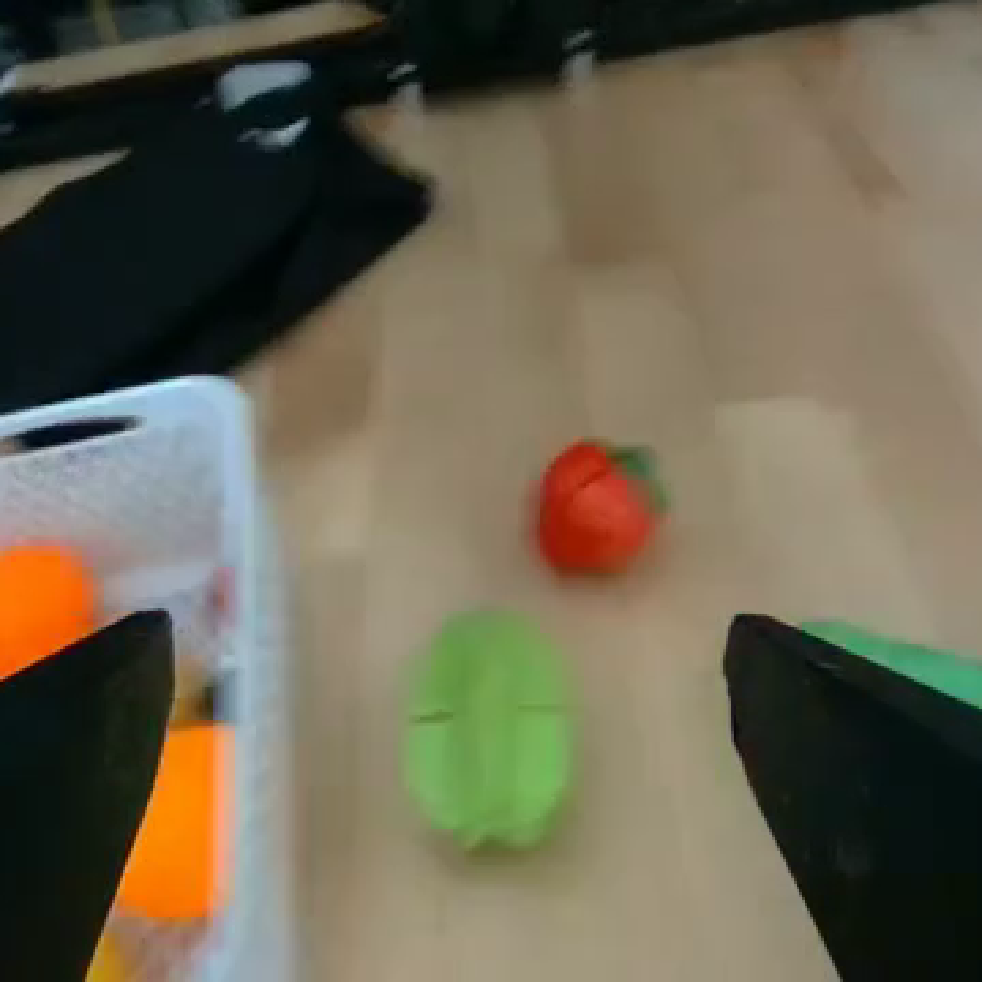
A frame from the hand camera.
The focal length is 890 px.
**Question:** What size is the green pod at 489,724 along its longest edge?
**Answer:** My estimate is 2.8 inches.

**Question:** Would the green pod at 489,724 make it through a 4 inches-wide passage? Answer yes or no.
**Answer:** yes

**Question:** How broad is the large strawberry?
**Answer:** 1.6 inches, roughly.

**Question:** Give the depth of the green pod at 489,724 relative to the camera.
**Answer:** About 9.7 inches.

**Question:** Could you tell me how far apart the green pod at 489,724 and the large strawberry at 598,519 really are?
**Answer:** Around 3.3 inches, point to point.

